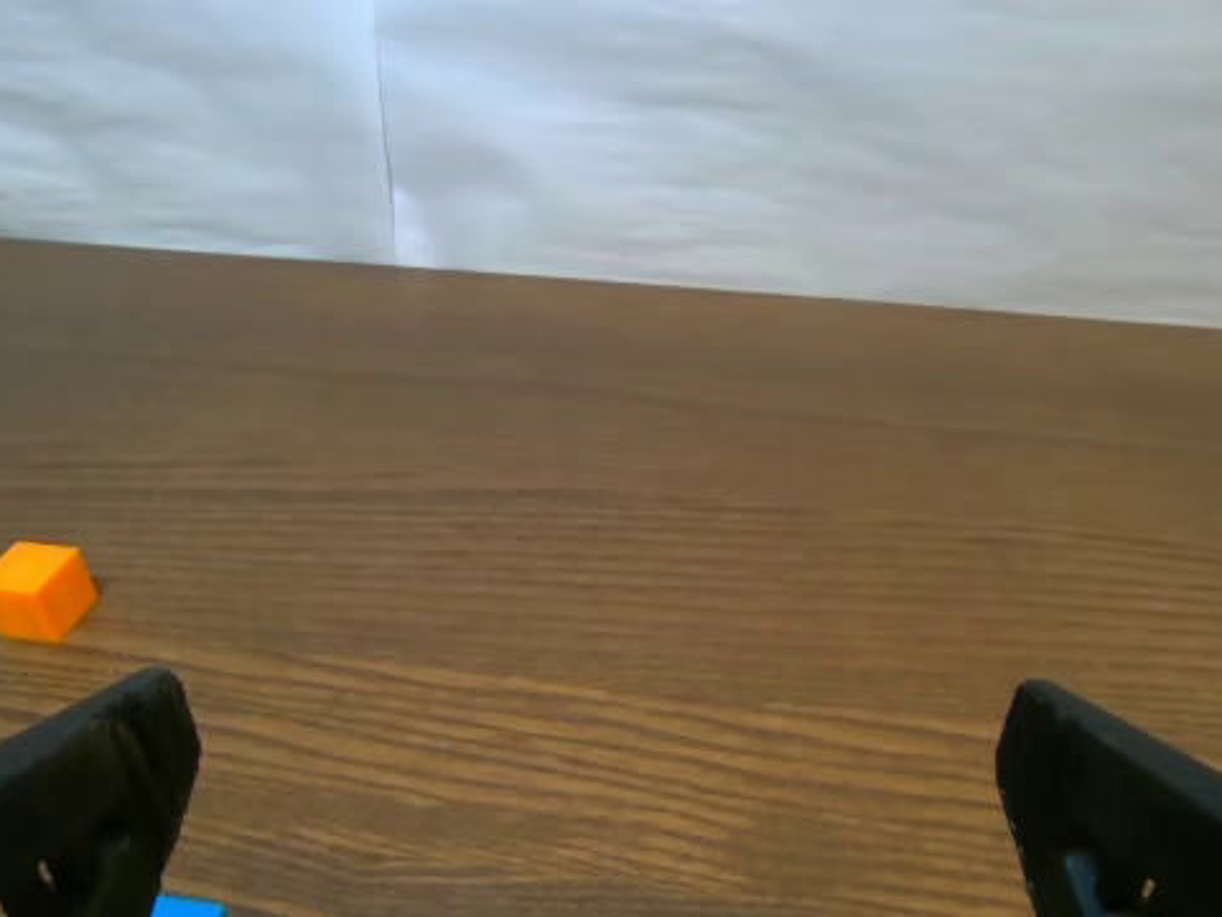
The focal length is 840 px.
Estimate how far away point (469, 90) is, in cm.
56.6
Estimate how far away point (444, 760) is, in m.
0.282
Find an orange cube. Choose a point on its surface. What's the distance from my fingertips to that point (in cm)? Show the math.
Where the fingertips would meet: pixel (597, 723), depth ~ 9.9 cm
Orange cube: pixel (34, 587), depth ~ 31.1 cm
Forward = object depth - fingertip depth = 31.1 - 9.9 = 21.2 cm
Right of the fingertips ~ -21.1 cm
Down from the fingertips ~ 1.4 cm
Distance = sqrt(forward**2 + right**2 + down**2) = sqrt(21.2**2 + (-21.1)**2 + 1.4**2) = 29.9 cm
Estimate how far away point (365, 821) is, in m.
0.262
